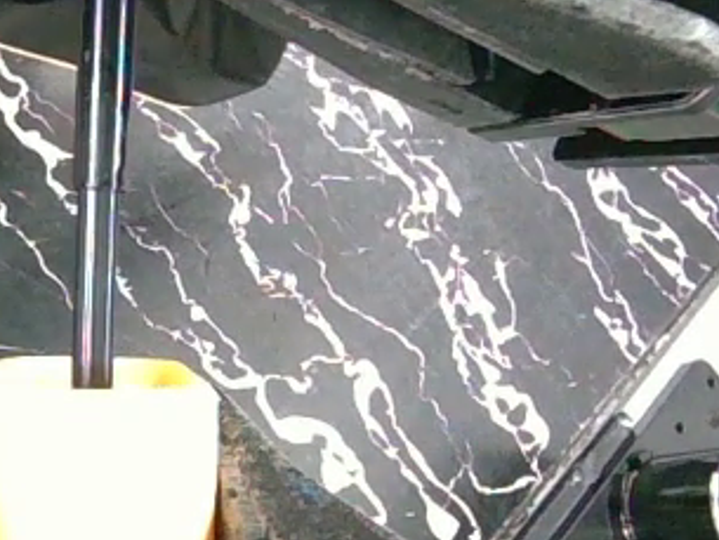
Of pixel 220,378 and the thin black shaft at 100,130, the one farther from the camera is pixel 220,378.
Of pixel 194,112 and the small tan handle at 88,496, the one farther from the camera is pixel 194,112.
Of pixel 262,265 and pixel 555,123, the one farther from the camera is pixel 262,265.
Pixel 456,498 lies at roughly 51.3 centimetres from the camera.
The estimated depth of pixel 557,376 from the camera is 57.5 centimetres.
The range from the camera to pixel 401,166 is 55.3 centimetres.
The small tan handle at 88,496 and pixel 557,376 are 48.5 centimetres apart.
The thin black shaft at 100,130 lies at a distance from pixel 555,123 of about 6.5 centimetres.
